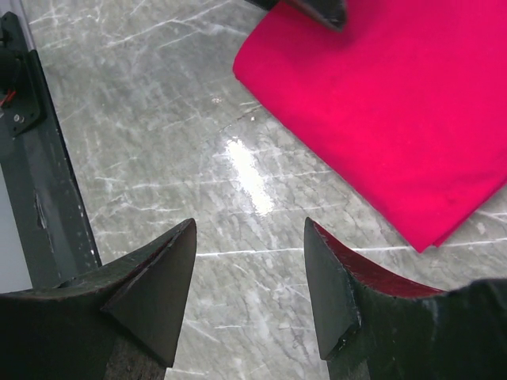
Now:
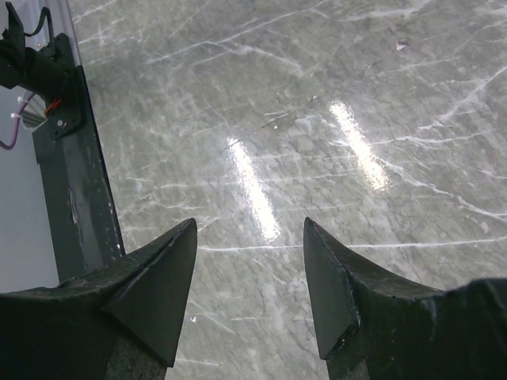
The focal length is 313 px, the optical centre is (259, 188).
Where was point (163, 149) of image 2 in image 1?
[132, 145]
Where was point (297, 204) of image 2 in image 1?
[279, 205]
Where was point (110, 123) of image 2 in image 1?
[73, 117]
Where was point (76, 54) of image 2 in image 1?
[28, 36]
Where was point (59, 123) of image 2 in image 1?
[16, 118]
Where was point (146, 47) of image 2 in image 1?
[106, 27]
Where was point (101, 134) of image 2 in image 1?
[63, 129]
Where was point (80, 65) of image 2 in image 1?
[34, 49]
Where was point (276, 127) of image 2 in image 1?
[253, 118]
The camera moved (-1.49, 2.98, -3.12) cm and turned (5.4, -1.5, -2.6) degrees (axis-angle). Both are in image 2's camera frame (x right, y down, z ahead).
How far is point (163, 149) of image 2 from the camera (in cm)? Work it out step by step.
In image 1: (132, 145)
Lens distortion: small
Without the rotation = (132, 145) rotated by (-5.4, 1.5, 2.6) degrees = (144, 170)
Parallax in y = 170 − 149 = 21 px
Pixels from centre = 170 − 188 = -18 px
Depth = (focal length × move down − pixels from centre × move ahead) / parallax = (313 × 2.98 − (-18) × (-3.12)) / 21 = (932.74 − 56.16) / 21 = 876.58 / 21 = 41.7 cm
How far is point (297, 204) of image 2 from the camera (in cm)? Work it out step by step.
In image 1: (279, 205)
Lens distortion: small
Without the rotation = (279, 205) rotated by (-5.4, 1.5, 2.6) degrees = (286, 236)
Parallax in y = 236 − 204 = 32 px
Pixels from centre = 236 − 188 = 48 px
Depth = (focal length × move down − pixels from centre × move ahead) / parallax = (313 × 2.98 − 48 × (-3.12)) / 32 = (932.74 − (-149.76)) / 32 = 1082.5 / 32 = 33.8 cm
